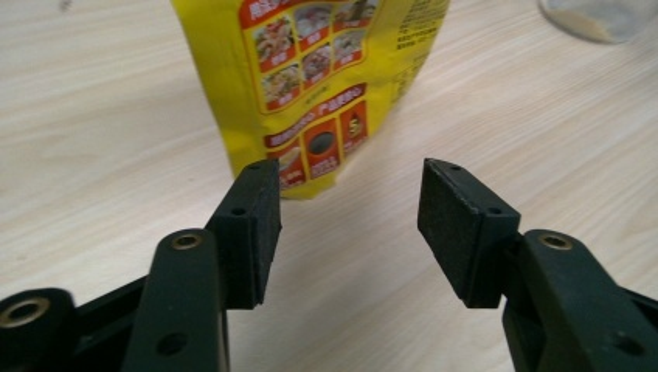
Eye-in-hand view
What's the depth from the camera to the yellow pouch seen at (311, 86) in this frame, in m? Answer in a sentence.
Its depth is about 0.12 meters.

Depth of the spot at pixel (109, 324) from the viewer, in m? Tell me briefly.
Looks like 0.06 meters.

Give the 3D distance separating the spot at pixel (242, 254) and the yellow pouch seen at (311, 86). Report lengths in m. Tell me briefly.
0.07 meters

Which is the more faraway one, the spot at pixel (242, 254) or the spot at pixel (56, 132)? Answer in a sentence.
The spot at pixel (56, 132) lies farther out.

